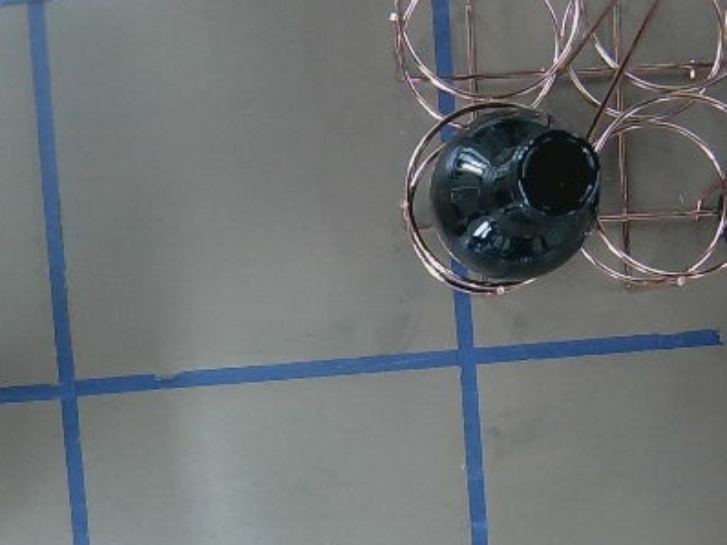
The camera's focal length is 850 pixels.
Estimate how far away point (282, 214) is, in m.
0.52
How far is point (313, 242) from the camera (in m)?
0.52
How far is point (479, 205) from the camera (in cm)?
34.0
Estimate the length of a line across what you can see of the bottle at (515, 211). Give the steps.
Actual size ≈ 6.9 cm
Edge pixels: (515, 110), (515, 278)
Apparent size = 278 - 110 = 168 px
